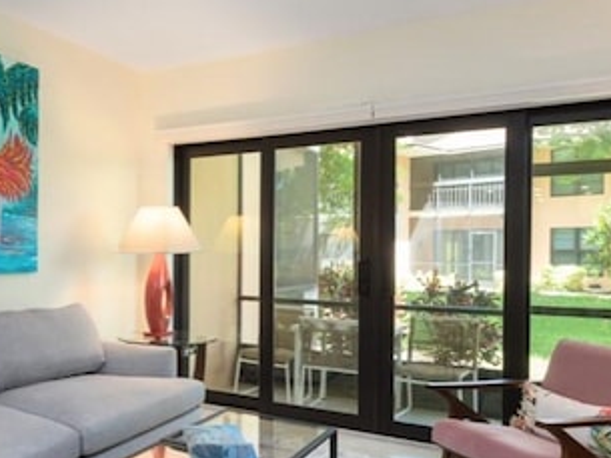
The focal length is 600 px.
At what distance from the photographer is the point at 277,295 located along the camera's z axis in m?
4.19

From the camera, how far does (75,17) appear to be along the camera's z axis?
3286 millimetres

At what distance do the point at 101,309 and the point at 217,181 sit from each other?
1.26m

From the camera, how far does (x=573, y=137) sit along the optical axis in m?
3.55

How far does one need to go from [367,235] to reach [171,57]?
1.80 meters

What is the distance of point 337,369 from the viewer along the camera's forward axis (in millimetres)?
4010

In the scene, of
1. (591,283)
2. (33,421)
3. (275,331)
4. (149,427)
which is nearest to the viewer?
(33,421)

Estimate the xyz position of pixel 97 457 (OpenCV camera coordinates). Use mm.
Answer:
(-879, 970, 2379)

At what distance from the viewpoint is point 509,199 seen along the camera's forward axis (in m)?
3.61

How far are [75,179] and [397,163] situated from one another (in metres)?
2.03

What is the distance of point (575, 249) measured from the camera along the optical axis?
352cm

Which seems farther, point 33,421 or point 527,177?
point 527,177

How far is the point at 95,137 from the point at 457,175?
90.3 inches

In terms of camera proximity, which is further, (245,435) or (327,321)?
(327,321)

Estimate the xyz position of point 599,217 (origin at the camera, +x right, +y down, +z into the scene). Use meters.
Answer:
(1.47, -0.05, 3.49)

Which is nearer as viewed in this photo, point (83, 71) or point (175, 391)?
point (175, 391)

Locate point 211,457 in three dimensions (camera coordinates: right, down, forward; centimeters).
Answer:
(-34, 83, 211)

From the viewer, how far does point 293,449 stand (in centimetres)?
227

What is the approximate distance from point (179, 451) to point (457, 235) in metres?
2.19

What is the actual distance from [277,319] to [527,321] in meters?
1.52

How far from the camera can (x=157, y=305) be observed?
3.79 metres

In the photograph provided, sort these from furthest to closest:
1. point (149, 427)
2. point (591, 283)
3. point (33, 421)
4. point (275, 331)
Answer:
point (275, 331) > point (591, 283) > point (149, 427) > point (33, 421)

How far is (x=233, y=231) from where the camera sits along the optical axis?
4.34 meters
